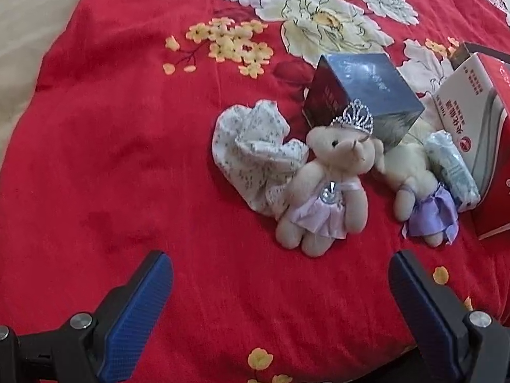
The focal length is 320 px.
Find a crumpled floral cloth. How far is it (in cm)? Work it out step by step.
Location: (249, 147)
Opposite edges: (228, 180), (283, 140)
Span in pixels = sqrt((283 - 228)^2 + (180 - 140)^2) = 68 px
Actual span ≈ 5.3 cm
Distance from the camera = focal length * actual span / span in pixels = 320 * 5.3 / 68 = 24.9 cm
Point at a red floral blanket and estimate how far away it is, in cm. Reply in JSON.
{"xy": [89, 127], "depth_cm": 23.6}
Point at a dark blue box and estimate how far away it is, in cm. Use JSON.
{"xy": [367, 98], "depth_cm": 24.8}
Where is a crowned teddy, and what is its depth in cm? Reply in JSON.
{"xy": [327, 183], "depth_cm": 23.3}
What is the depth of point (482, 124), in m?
0.277
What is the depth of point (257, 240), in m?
0.239
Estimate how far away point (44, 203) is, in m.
0.201
